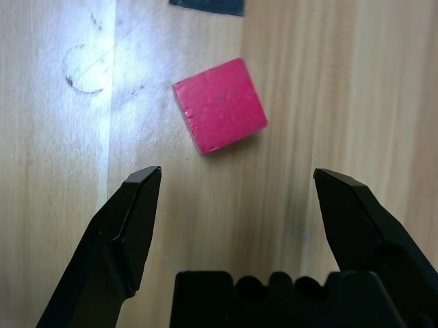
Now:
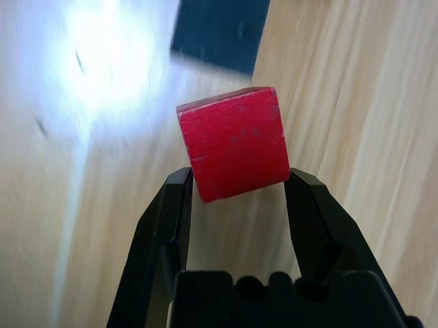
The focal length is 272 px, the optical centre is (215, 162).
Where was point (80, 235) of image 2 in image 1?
[115, 175]
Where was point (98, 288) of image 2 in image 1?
hidden
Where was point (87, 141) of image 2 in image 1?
[110, 89]
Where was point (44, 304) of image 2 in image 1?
hidden
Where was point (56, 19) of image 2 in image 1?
out of view
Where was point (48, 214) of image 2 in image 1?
[84, 159]
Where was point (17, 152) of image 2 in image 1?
[52, 106]
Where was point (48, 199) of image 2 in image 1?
[83, 145]
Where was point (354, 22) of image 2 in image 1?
out of view
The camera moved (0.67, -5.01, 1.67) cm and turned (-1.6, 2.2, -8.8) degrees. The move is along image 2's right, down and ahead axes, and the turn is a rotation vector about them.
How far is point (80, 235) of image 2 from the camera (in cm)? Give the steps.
In image 1: (115, 175)
Lens distortion: small
With the camera's turn undone = (115, 175) rotated by (1.6, -2.2, 8.8) degrees = (103, 151)
Parallax in y = 151 - 235 = -84 px
Pixels from centre = 151 - 162 = -11 px
Depth = (focal length * move down - pixels from centre * move ahead) / parallax = (272 * (-5.01) - (-11) * 1.67) / (-84) = (-1362.72 - (-18.37)) / (-84) = -1344.35 / (-84) = 16.0 cm
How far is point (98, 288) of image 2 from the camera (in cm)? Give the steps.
In image 1: hidden, so can't triangulate
Depth: about 16.2 cm
